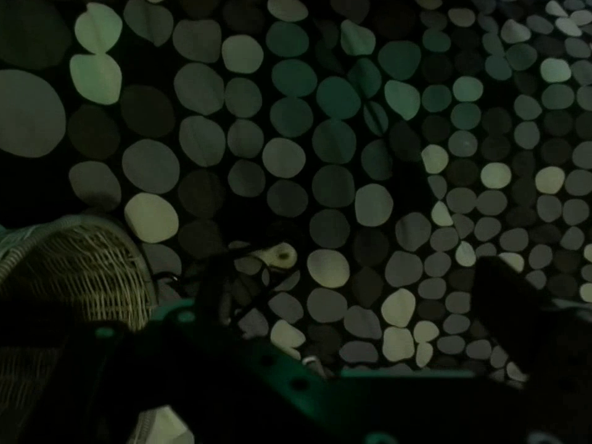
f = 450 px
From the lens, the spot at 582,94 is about 19.0 in away.
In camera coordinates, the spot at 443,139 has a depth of 18.5 in.
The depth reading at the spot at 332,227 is 18.4 in.
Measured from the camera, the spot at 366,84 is 17.9 in away.
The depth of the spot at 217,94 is 17.3 in.
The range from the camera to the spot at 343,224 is 18.4 in.
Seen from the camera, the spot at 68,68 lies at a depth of 16.4 in.
